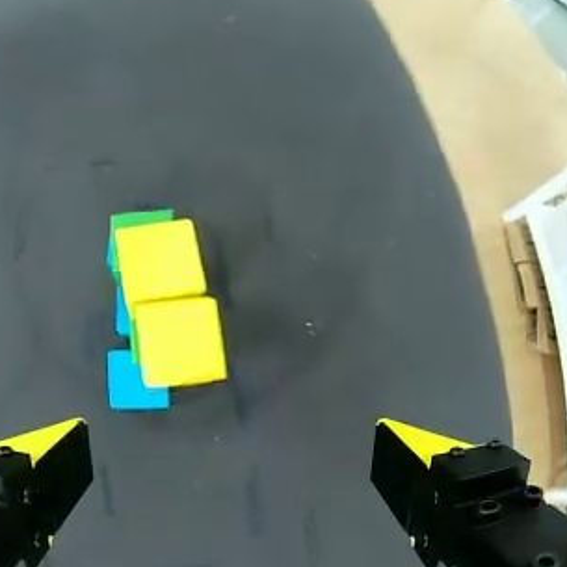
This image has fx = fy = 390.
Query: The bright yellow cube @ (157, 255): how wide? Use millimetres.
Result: 32
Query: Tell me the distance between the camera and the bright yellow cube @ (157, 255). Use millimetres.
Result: 148
